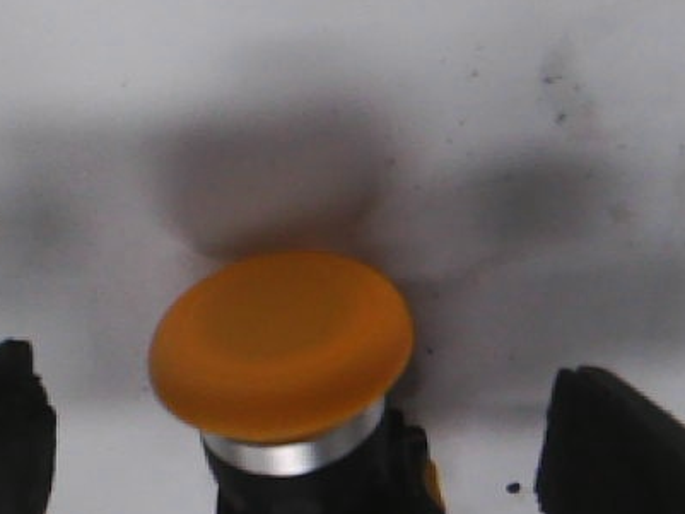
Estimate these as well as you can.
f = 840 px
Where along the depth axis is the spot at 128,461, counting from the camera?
15.1 cm
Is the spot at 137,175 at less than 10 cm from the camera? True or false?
false
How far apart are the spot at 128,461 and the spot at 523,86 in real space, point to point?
9.4 cm
